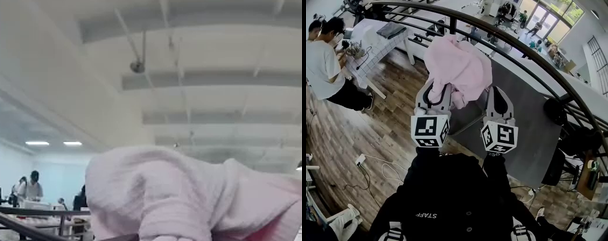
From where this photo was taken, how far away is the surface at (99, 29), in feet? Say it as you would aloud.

nine feet

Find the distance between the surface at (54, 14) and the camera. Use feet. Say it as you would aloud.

seven feet

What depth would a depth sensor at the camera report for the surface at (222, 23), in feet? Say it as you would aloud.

seven feet

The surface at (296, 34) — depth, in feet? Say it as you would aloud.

six feet

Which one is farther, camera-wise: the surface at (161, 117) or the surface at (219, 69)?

the surface at (161, 117)

